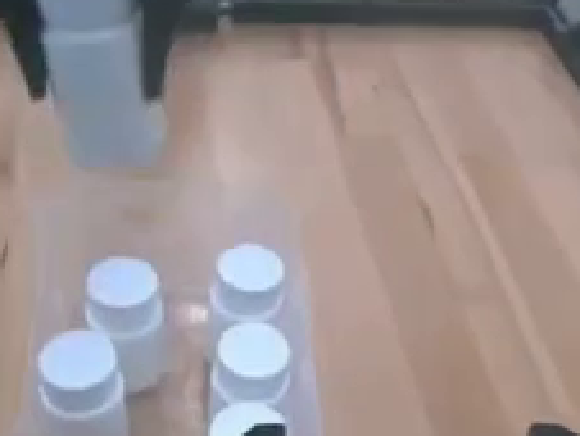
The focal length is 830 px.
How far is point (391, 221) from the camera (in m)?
0.593
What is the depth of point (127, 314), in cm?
41.6
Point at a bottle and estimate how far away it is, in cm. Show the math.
Position in the image: (78, 378)
Edges: (42, 406), (124, 397)
Apparent size = sqrt((124 - 42)**2 + (406 - 397)**2) = 82 px
True size ~ 3.8 cm
Distance = focal length * true size / apparent size = 830 * 3.8 / 82 = 38.5 cm
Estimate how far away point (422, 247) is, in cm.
57.9
